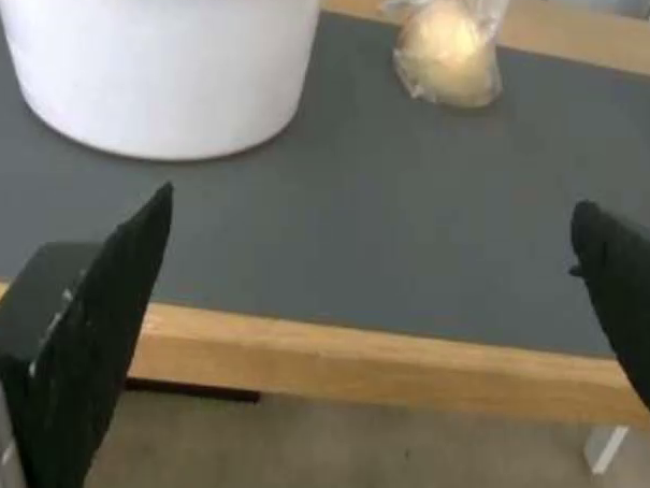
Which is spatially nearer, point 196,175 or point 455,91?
point 196,175

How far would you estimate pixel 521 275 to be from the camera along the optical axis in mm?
300

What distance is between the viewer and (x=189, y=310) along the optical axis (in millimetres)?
242

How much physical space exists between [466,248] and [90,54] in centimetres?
22.3

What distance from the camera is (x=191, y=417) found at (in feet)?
3.716

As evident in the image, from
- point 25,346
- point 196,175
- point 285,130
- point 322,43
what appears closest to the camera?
point 25,346

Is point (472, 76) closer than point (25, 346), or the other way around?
point (25, 346)

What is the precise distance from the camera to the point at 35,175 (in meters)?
0.286

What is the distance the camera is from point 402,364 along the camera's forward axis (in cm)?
25.0

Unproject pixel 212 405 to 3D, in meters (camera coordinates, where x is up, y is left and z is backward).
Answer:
(-0.266, 0.248, -1.165)

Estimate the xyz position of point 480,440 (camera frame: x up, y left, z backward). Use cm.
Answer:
(-33.6, -35.9, -120.6)

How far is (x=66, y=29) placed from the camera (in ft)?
0.862

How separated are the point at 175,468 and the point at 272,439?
201 mm

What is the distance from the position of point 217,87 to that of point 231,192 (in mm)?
46

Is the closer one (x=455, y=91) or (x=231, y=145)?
(x=231, y=145)

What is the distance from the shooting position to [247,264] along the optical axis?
10.57 inches

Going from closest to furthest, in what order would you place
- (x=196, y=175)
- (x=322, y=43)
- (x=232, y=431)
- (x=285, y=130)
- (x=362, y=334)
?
(x=362, y=334) < (x=196, y=175) < (x=285, y=130) < (x=322, y=43) < (x=232, y=431)

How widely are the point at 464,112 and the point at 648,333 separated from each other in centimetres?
36.0

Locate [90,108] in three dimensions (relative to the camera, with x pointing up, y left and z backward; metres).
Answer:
(0.057, 0.129, -0.287)

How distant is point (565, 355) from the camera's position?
0.264 m

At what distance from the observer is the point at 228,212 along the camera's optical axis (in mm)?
295

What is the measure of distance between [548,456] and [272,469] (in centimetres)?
63.8

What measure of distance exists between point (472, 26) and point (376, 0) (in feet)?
0.806
